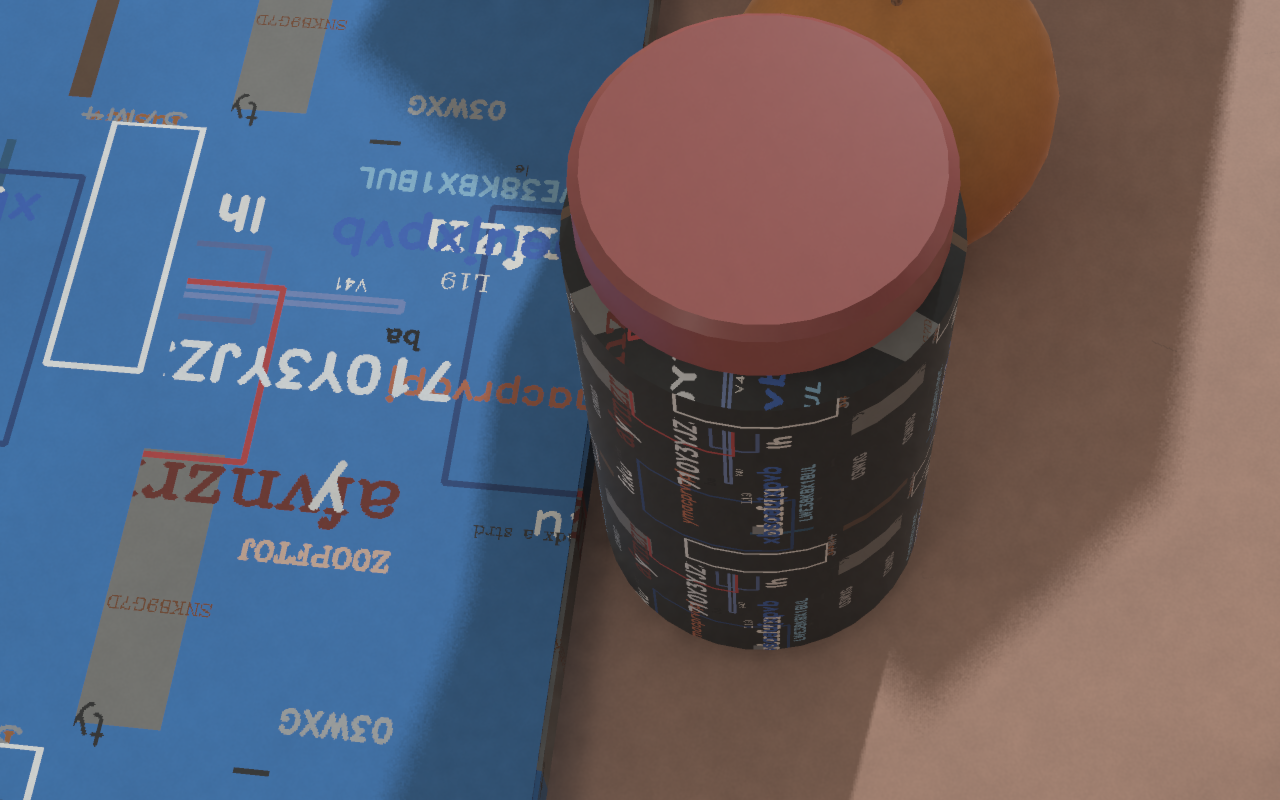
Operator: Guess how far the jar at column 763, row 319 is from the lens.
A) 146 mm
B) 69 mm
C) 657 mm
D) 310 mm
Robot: D
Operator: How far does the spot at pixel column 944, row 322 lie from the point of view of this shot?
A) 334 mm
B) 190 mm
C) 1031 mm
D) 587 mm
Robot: A
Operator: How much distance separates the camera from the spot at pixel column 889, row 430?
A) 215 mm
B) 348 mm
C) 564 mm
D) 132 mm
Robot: B
